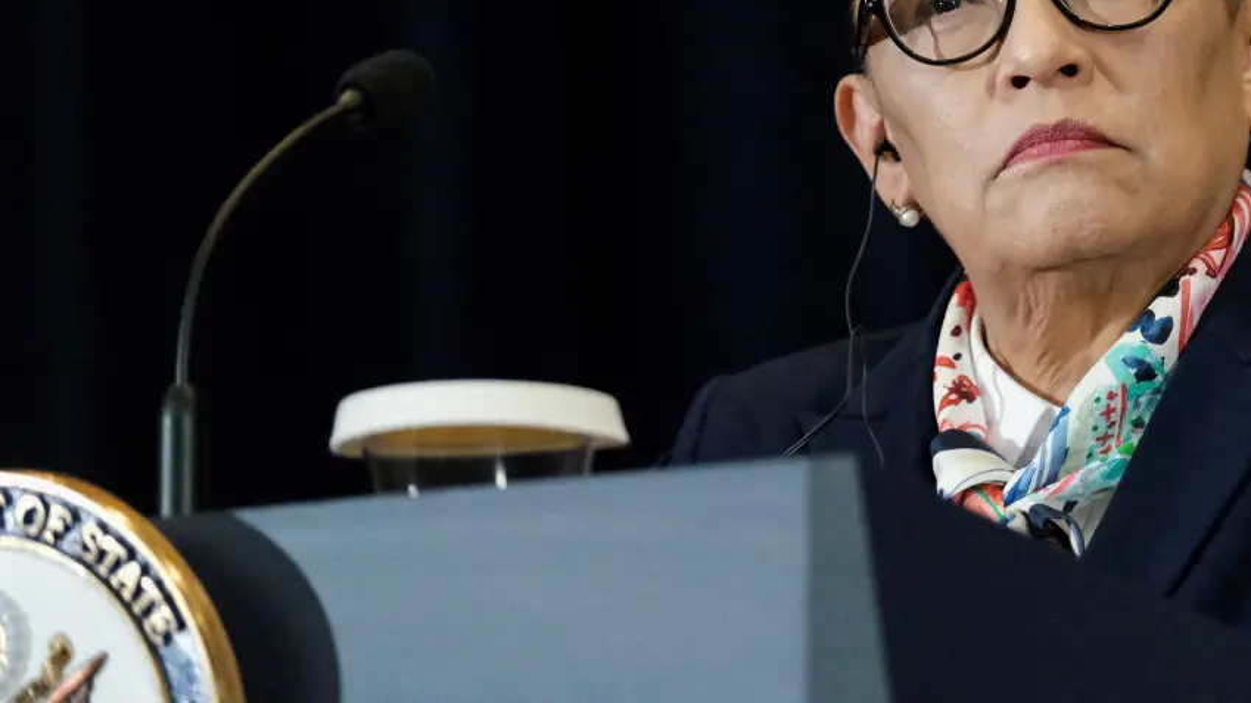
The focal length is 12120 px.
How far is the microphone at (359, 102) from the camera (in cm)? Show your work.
Opposite edges: (422, 54), (160, 515)
Real span parallel to the image plane ≈ 18.6 cm
Span in the image = sqrt((422 - 160)^2 + (515 - 54)^2) = 530 px
Distance = focal length * real span / span in the image = 12120 * 18.6 / 530 = 425.3 cm
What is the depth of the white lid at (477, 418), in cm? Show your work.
Opposite edges: (333, 422), (623, 414)
Real span parallel to the image plane ≈ 9.8 cm
Span in the image = sqrt((623 - 333)^2 + (422 - 414)^2) = 290 px
Distance = focal length * real span / span in the image = 12120 * 9.8 / 290 = 409.6 cm
